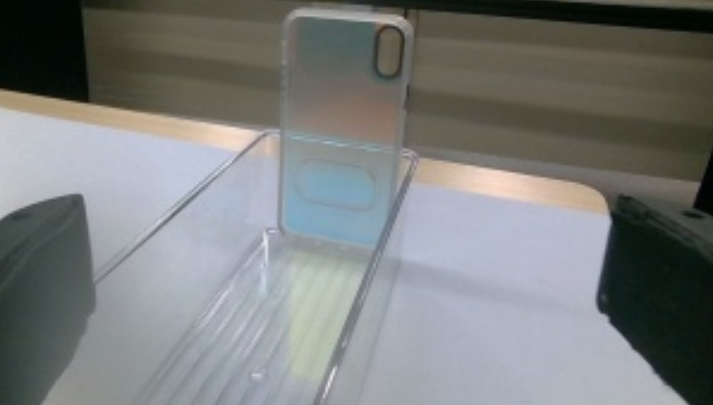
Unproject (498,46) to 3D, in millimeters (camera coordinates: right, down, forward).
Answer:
(381, -423, 1437)

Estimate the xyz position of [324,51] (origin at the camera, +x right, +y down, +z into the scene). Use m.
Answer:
(-0.018, -0.085, 0.289)

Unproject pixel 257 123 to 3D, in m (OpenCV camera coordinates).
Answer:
(-0.325, -0.258, 1.663)

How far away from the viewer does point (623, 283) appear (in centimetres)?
9.1

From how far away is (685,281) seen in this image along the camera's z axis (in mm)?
80

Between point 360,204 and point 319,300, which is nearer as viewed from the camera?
point 319,300

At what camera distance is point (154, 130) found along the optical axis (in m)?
0.555

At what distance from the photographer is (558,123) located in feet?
4.954

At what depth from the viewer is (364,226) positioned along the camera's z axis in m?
0.336

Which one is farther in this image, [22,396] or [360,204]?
[360,204]

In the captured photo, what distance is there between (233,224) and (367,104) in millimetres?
103

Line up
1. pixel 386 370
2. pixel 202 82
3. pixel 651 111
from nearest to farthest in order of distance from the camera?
pixel 386 370
pixel 651 111
pixel 202 82

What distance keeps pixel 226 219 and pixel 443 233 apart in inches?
6.24

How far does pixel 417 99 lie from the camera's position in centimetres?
155.0

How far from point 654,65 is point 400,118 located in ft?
4.414

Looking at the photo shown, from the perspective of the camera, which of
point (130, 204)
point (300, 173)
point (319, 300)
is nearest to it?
point (319, 300)

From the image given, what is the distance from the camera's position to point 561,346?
0.935 feet

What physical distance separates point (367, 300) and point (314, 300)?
107 mm

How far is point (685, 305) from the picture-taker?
8.0 centimetres

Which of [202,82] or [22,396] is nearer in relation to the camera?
[22,396]

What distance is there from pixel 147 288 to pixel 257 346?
71mm

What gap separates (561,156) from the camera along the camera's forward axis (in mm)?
1559

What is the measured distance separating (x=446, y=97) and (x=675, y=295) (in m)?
1.500
